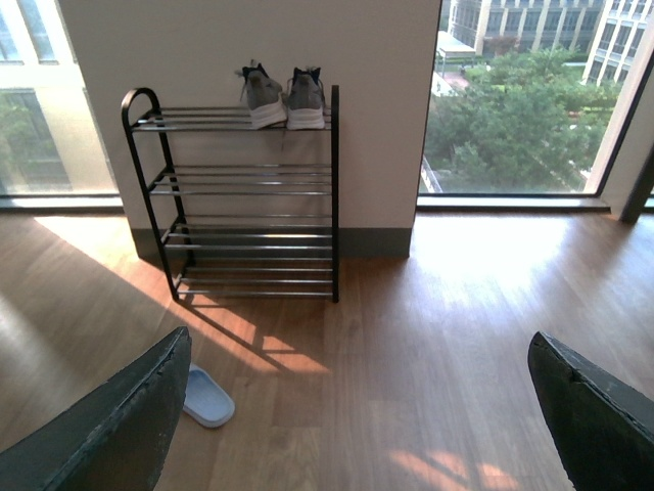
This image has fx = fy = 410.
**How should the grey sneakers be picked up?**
Grip one shoe at a time by its heel or collar and lift it straight up.

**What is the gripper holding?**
Nothing

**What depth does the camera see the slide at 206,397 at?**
Somewhere near 35.4 inches.

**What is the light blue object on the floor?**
Slipper

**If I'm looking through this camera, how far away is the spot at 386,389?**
It's 36.6 inches away.

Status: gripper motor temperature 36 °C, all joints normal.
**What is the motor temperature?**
36 °C

